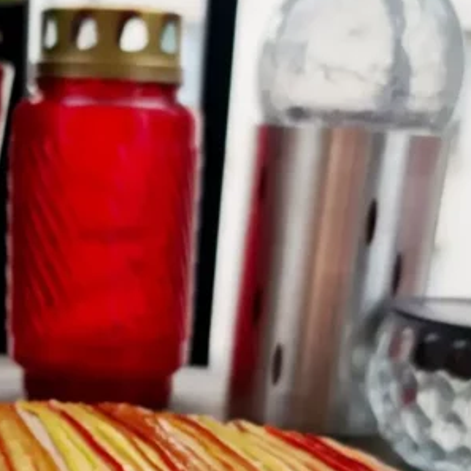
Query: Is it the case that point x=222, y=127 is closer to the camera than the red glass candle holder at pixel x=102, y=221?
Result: No.
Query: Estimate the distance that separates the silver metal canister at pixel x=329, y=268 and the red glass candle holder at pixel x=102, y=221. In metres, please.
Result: Approx. 0.074 meters.
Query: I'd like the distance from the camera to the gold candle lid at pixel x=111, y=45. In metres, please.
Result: Approx. 0.504 meters.
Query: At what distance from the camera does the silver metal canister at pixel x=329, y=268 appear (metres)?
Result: Approx. 0.511 meters.
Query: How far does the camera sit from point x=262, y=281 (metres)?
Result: Approx. 0.525 meters.
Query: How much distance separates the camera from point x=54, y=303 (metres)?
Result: Approx. 0.540 meters.
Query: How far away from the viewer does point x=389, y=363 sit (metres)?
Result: Approx. 0.499 meters.
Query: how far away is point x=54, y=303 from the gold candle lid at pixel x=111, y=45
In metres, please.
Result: Approx. 0.087 meters.
